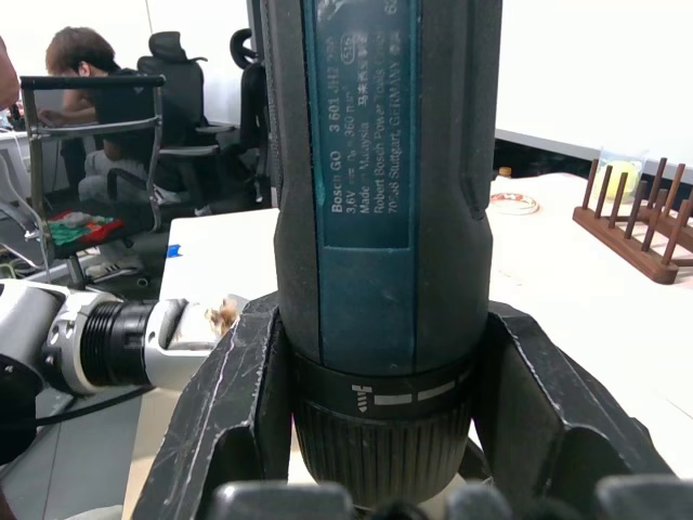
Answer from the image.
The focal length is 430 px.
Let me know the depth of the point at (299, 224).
~6.5 centimetres.
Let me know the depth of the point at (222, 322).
~25.9 centimetres.
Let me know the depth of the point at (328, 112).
~5.9 centimetres.
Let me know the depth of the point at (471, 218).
~6.4 centimetres.
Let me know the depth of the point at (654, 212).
~54.8 centimetres.
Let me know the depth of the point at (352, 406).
~7.0 centimetres.
